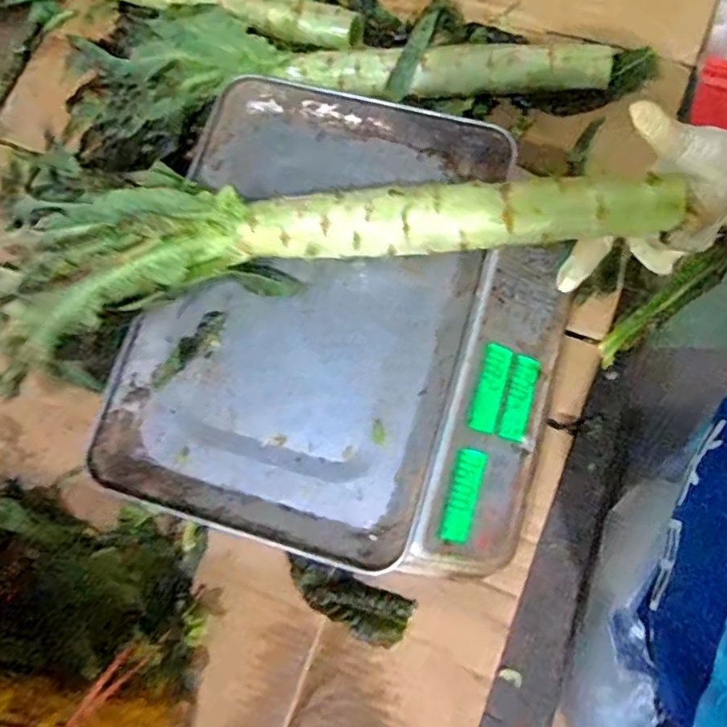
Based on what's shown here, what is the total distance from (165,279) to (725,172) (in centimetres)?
37.1

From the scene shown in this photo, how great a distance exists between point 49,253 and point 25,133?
29.6 cm

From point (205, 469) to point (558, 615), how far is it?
0.31 meters

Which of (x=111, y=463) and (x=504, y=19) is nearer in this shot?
(x=111, y=463)

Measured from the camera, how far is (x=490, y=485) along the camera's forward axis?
1.481 ft

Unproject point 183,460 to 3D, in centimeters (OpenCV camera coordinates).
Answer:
(-11.9, 6.4, 43.0)

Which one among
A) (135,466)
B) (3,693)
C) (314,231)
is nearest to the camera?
(314,231)

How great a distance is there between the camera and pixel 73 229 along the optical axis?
1.344 feet

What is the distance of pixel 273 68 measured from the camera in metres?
0.54

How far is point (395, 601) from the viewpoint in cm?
49.5

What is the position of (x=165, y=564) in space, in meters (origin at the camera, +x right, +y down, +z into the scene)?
(-0.160, 0.167, 0.538)

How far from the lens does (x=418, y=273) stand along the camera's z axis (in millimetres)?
425

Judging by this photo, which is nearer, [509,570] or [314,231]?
[314,231]

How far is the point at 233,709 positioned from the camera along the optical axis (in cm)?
51.5

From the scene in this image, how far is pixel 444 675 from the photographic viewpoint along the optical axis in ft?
1.58

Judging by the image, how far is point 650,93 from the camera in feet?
1.70

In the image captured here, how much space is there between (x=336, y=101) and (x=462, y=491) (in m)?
0.31

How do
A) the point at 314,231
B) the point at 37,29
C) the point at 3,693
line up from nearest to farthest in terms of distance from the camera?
the point at 314,231
the point at 3,693
the point at 37,29

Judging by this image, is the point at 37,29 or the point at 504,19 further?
the point at 37,29

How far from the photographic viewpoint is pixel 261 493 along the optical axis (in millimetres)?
417

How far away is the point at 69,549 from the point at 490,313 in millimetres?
405

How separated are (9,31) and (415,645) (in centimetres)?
71.3

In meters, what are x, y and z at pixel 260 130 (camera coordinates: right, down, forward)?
(-0.077, -0.184, 0.460)
